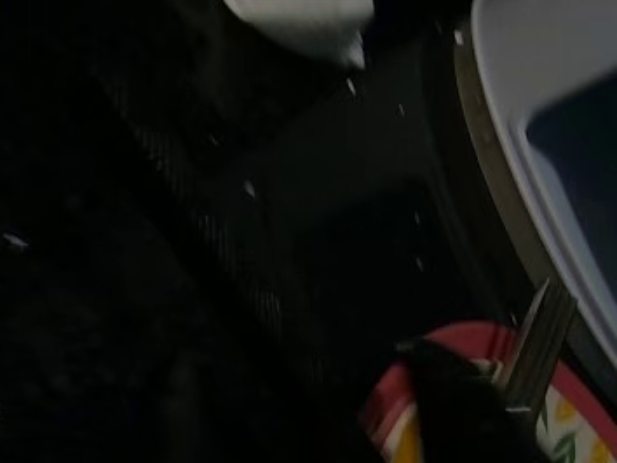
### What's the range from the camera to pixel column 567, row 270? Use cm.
Around 29.4 centimeters.

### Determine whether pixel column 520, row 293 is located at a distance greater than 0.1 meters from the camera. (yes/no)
yes

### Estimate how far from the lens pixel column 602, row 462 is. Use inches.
It's roughly 8.8 inches from the lens.

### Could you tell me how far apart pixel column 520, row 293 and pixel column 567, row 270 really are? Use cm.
Looks like 2.3 centimeters.

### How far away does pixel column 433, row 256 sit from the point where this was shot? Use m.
0.244 meters, roughly.

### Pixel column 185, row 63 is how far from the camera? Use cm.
Looks like 18.2 centimeters.

